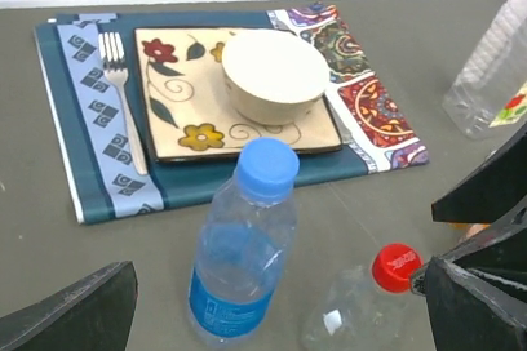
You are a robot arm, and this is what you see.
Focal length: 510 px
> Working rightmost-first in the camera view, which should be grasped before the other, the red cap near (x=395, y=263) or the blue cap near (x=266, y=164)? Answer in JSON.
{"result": "the red cap"}
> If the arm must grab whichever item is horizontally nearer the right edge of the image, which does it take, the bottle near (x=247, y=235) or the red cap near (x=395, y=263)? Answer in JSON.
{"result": "the red cap"}
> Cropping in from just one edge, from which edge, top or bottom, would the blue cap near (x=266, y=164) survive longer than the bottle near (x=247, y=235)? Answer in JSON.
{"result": "bottom"}
